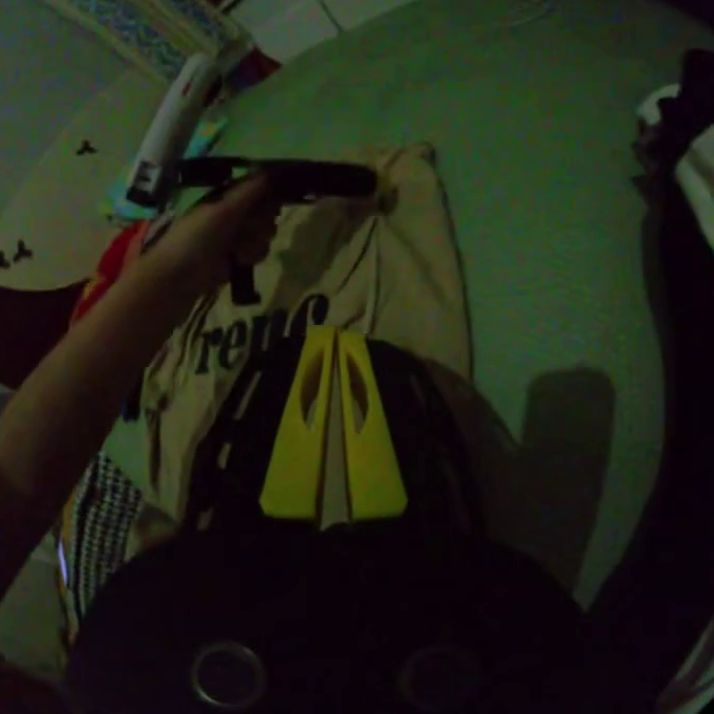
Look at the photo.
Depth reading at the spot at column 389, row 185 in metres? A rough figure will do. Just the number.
0.28

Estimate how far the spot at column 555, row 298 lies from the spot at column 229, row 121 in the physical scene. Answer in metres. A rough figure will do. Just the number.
1.32

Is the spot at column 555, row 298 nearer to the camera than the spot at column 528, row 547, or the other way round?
spot at column 528, row 547

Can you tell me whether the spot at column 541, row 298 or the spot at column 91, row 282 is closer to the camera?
spot at column 541, row 298

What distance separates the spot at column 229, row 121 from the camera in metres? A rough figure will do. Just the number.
0.88

